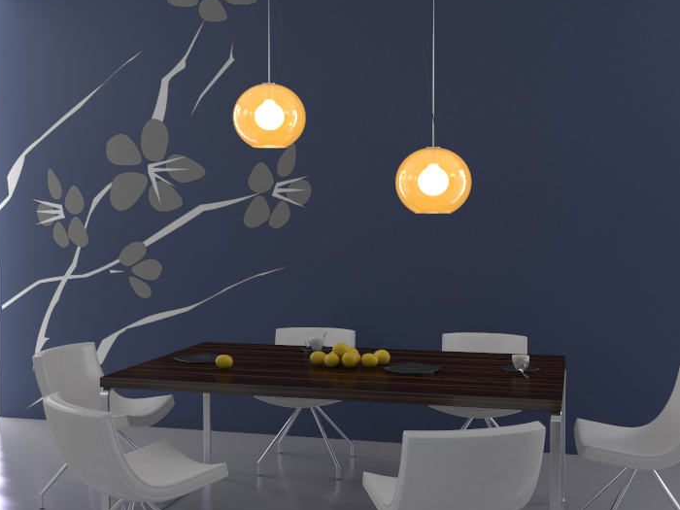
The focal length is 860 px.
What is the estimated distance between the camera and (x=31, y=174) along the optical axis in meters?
6.39

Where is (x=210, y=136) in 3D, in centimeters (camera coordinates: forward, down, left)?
(600, -82, 90)

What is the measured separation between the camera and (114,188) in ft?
20.4

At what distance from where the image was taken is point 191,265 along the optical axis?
19.9 ft

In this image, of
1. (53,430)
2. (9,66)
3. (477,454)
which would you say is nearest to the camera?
(477,454)

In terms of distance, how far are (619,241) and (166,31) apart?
3.38m

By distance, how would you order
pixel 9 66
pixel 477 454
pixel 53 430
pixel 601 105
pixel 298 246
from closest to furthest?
pixel 477 454, pixel 53 430, pixel 601 105, pixel 298 246, pixel 9 66

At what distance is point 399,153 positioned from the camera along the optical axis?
5642mm

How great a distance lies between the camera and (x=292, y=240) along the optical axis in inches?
231

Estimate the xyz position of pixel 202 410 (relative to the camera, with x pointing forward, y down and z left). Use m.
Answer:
(6.11, 1.10, 0.97)

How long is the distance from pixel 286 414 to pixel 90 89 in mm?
2704

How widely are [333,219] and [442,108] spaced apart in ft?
3.36

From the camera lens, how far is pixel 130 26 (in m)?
6.12

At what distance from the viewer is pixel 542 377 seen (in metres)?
3.88

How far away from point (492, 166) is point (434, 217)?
0.49 metres

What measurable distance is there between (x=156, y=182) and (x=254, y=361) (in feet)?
7.37

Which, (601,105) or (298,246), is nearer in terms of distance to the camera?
(601,105)

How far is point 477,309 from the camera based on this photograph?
18.2 feet

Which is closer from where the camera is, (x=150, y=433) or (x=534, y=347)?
(x=534, y=347)

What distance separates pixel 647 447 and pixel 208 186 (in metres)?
3.42

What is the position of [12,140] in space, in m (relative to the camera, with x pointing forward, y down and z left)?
(6.42, -0.85, 2.42)

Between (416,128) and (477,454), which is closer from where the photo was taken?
(477,454)

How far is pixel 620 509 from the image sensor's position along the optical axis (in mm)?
4412
